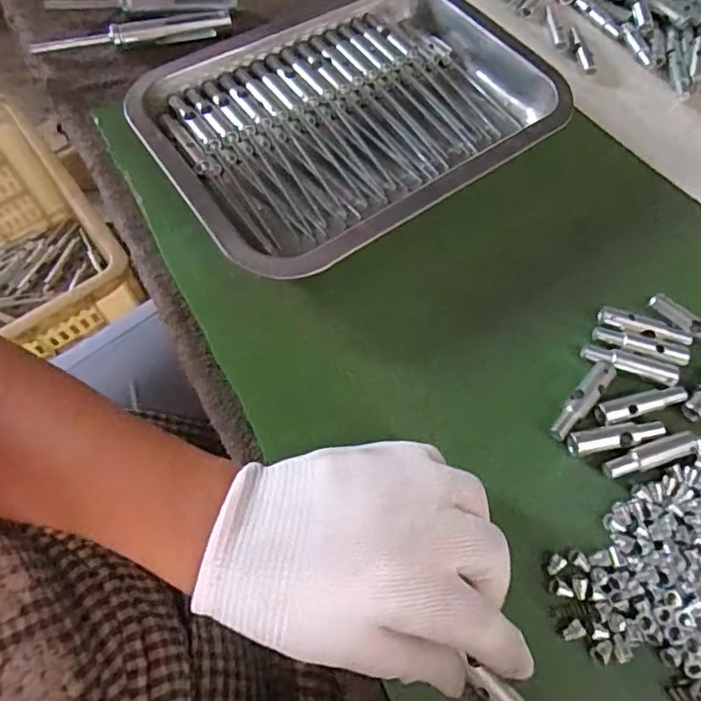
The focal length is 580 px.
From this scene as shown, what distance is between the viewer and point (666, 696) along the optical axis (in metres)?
0.27

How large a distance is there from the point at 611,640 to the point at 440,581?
0.323 feet

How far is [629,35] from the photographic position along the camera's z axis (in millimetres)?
428

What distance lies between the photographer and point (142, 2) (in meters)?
0.42

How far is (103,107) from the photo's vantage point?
0.38 meters

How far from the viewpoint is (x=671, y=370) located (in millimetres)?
320

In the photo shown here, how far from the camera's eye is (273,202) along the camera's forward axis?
0.36 meters

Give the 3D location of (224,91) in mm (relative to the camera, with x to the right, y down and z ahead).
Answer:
(-84, -174, 368)

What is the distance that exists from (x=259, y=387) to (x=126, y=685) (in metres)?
0.17

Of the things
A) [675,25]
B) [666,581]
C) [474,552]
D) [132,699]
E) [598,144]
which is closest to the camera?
[474,552]

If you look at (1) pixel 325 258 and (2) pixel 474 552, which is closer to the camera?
(2) pixel 474 552

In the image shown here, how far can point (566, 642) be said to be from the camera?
275mm

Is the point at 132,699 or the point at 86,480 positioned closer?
the point at 86,480

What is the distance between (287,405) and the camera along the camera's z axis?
313mm

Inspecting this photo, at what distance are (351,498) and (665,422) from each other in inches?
7.10

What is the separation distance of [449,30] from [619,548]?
0.37 meters

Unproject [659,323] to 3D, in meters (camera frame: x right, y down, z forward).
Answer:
(0.178, -0.017, 0.329)

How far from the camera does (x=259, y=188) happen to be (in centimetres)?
36.3

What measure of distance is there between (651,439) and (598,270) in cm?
10.8

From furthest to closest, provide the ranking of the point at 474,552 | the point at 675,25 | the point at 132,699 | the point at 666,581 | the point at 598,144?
the point at 675,25 → the point at 598,144 → the point at 132,699 → the point at 666,581 → the point at 474,552

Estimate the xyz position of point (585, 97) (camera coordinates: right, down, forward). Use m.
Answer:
(0.172, -0.186, 0.398)

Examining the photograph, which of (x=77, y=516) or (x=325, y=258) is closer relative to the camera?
(x=77, y=516)

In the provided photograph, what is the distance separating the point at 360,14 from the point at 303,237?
0.20 meters
